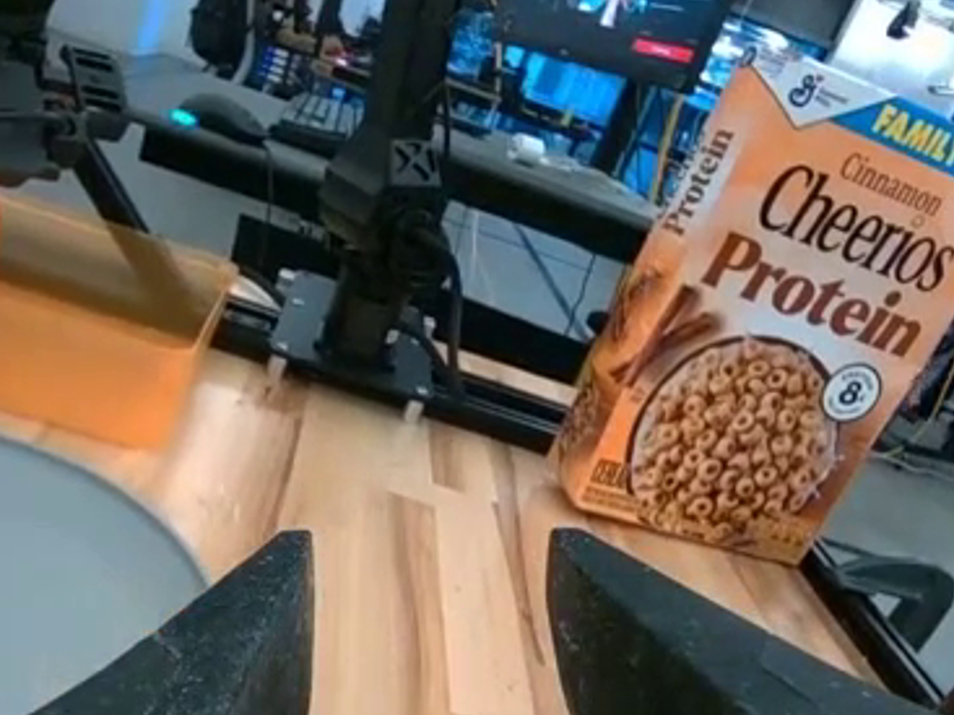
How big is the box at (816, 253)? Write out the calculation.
Real size ≈ 29.7 cm
Opposite edges: (666, 532), (900, 100)
Size in the image = √((900 − 666)² + (532 − 100)²) = 491 px
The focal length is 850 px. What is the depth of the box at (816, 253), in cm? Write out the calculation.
Distance = focal length × real size ÷ size in the image = 850 × 29.7 ÷ 491 = 51.4 cm
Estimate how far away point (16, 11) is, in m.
0.406
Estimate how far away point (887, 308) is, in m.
0.539
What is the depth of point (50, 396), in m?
0.460
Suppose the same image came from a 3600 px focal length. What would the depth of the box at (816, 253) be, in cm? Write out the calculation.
Distance = focal length × real size ÷ size in the image = 3600 × 29.7 ÷ 491 = 217.8 cm
